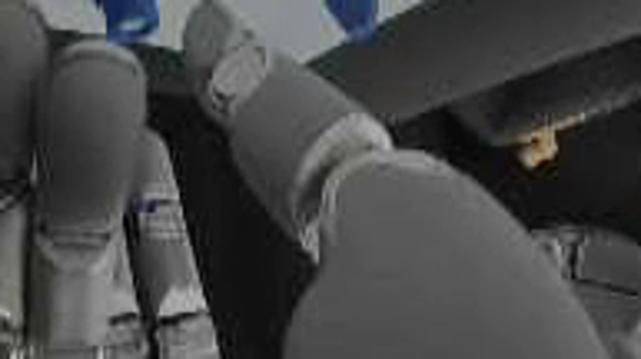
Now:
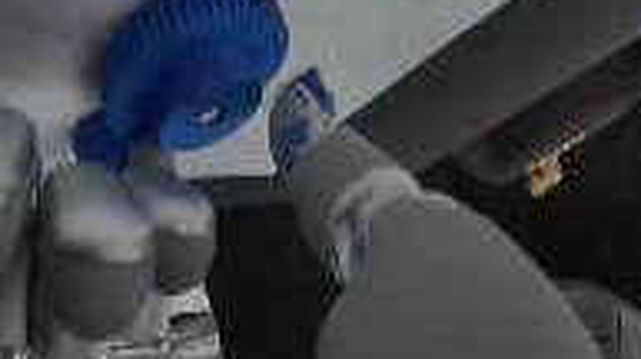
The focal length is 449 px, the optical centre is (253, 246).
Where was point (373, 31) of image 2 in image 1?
out of view
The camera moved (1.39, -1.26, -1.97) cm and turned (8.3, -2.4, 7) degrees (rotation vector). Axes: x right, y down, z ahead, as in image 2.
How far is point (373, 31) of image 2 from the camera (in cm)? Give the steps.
In image 1: out of view, so can't triangulate
Depth by eye ≈ 17.8 cm
